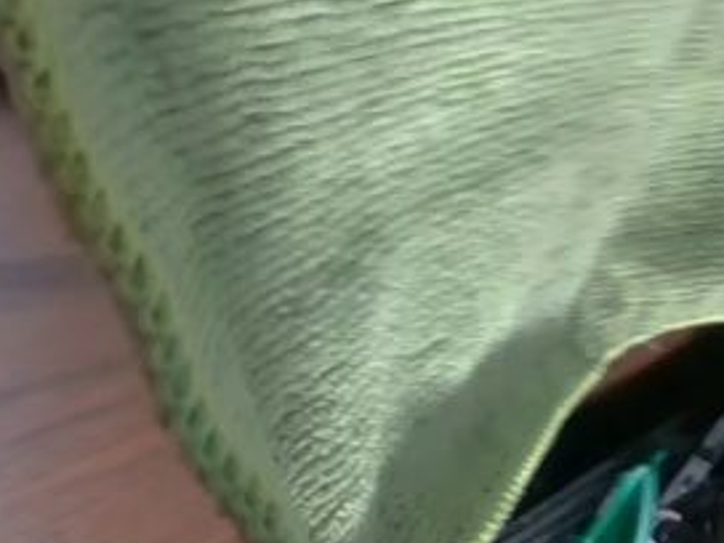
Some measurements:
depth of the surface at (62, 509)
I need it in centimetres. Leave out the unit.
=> 15.1
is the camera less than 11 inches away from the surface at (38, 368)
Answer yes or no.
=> Yes
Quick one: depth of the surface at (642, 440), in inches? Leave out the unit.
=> 11.6
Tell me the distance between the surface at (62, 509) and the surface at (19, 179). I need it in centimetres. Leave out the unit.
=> 7.5
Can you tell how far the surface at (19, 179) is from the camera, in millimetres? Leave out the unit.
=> 101
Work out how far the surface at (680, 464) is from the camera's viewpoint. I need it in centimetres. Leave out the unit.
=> 32.4
